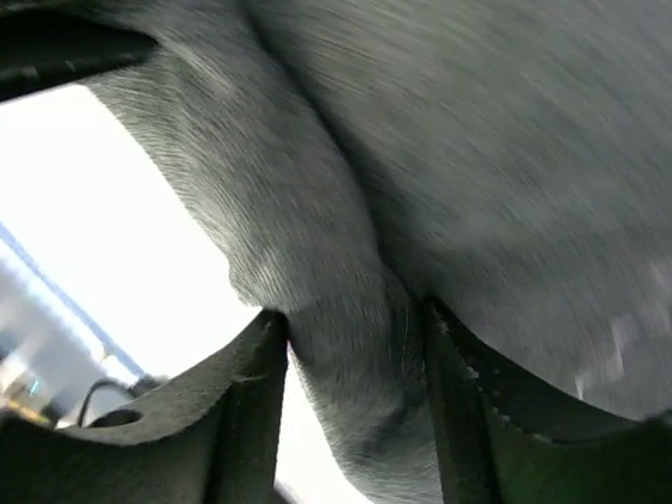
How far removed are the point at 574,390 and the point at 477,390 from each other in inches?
2.36

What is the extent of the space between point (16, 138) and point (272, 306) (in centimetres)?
19.6

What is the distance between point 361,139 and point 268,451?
0.07m

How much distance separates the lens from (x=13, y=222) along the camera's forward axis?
1.079ft

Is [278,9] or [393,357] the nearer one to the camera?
[278,9]

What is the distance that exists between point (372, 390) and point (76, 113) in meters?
0.16

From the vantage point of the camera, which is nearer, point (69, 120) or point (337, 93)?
point (337, 93)

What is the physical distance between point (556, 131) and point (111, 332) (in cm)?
33.4

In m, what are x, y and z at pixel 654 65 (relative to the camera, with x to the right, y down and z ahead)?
(0.051, -0.030, 0.082)

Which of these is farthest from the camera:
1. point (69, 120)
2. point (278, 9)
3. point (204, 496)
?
point (69, 120)

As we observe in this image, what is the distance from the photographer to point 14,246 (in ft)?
1.17

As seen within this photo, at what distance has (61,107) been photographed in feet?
0.69

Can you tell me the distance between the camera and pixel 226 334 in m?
0.27

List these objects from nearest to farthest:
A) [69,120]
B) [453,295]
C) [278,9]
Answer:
[278,9]
[453,295]
[69,120]

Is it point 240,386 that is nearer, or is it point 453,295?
point 240,386

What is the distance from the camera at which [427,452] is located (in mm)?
139

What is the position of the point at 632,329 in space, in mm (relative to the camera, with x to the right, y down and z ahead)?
(63, 17, 114)

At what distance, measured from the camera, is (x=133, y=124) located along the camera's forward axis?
12.3 cm

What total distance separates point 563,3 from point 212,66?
0.07 metres

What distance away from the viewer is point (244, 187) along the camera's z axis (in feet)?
0.38

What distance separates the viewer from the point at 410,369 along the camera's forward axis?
0.453 ft

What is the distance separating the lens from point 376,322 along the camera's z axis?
128 millimetres

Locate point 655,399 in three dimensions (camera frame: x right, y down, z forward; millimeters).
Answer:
(72, 33, 121)
